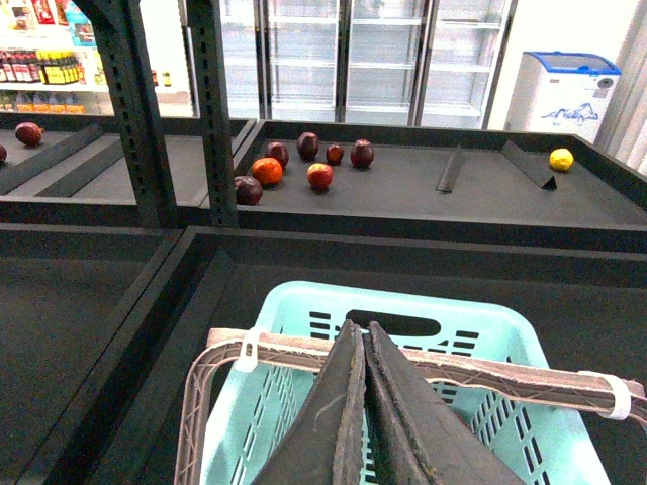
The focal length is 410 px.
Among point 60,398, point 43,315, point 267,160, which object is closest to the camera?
point 60,398

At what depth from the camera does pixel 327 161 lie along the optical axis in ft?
4.607

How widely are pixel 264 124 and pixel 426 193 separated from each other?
2.277 feet

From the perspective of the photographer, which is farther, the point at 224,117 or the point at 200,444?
the point at 224,117

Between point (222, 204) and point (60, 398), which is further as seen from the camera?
point (222, 204)

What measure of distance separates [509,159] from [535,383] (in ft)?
4.559

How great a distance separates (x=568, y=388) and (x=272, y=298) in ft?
1.025

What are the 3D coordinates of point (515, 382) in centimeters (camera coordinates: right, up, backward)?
(10.9, -7.7, -22.7)

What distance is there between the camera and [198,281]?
2.545ft

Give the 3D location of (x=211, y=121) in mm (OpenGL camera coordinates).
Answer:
(-200, 227, -726)

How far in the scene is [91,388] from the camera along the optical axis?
19.83 inches

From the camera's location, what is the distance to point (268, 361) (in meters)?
0.245

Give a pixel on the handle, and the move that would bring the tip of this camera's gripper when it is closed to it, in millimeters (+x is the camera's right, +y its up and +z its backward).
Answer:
(485, 369), offset (83, -48, -126)

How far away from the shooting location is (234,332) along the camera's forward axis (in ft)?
0.852

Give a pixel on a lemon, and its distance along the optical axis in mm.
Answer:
(561, 158), 1322 mm

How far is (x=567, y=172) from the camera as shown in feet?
4.384

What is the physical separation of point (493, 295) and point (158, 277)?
0.615 metres

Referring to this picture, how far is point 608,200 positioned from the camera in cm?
114.4

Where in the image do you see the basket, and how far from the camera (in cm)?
(304,297), 47.4 cm

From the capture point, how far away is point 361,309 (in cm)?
47.0
